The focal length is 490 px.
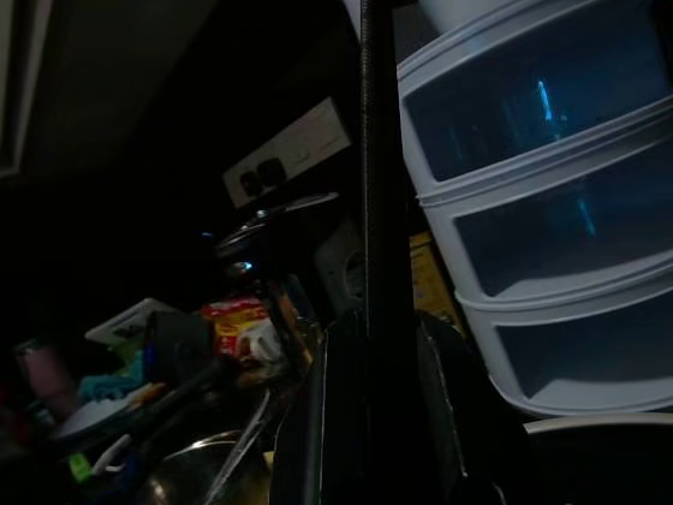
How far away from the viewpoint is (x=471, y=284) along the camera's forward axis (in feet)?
1.439

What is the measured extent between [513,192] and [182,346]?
0.738m

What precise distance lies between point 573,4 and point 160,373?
2.928 feet

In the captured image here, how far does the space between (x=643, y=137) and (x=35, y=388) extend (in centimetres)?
130.4

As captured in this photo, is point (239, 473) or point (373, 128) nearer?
point (373, 128)

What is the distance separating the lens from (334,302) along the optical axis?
1.890 feet

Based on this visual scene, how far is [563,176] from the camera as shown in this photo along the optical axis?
14.14 inches

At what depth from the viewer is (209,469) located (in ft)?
1.446

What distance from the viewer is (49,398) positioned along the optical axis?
116.6 centimetres

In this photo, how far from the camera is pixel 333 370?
80 mm

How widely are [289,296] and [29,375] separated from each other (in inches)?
35.69

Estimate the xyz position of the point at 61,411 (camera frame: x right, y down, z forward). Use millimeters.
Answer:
(-664, 385, 1169)

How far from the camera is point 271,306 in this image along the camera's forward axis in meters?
0.602

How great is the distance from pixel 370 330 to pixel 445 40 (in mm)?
314

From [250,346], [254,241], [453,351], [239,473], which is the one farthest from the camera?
[250,346]

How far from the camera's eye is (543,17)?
315 mm

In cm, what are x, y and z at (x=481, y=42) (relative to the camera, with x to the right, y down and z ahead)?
(10.2, -14.8, 33.7)

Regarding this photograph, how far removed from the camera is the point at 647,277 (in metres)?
0.349

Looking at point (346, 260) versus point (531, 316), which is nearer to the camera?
point (531, 316)

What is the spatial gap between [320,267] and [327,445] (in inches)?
19.91

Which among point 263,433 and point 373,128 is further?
point 263,433

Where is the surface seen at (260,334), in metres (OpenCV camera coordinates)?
(-0.137, 0.147, 0.866)

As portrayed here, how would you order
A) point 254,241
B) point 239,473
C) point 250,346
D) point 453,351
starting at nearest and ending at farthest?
1. point 453,351
2. point 239,473
3. point 254,241
4. point 250,346
